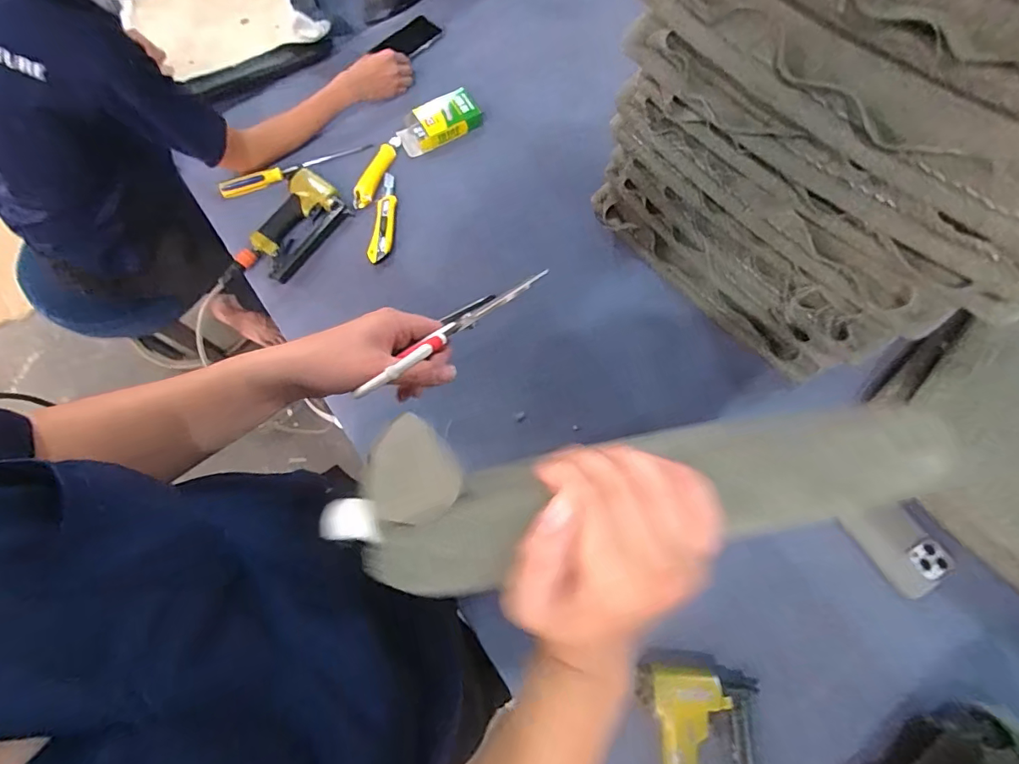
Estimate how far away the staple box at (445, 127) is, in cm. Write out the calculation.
Edge pixels: (398, 142), (477, 105)
Actual span across the view ≈ 17.3 cm
Apparent span = √((477 - 398)² + (142 - 105)²) = 87 px
Focal length ≈ 490 px
Depth = focal length · actual span / apparent span = 490 · 17.3 / 87 = 97.4 cm
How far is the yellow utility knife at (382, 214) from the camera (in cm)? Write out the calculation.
Edge pixels: (393, 175), (375, 265)
Actual span across the view ≈ 16.9 cm
Apparent span = √((393 - 375)² + (265 - 175)²) = 92 px
Depth = focal length · actual span / apparent span = 490 · 16.9 / 92 = 90.0 cm
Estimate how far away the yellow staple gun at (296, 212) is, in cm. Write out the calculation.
Edge pixels: (313, 170), (246, 272)
Actual span across the view ≈ 22.4 cm
Apparent span = √((313 - 246)² + (272 - 170)²) = 122 px
Depth = focal length · actual span / apparent span = 490 · 22.4 / 122 = 90.0 cm
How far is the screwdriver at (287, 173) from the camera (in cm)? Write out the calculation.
Edge pixels: (218, 189), (376, 146)
Actual span across the view ≈ 31.9 cm
Apparent span = √((376 - 218)² + (189 - 146)²) = 164 px
Depth = focal length · actual span / apparent span = 490 · 31.9 / 164 = 95.3 cm
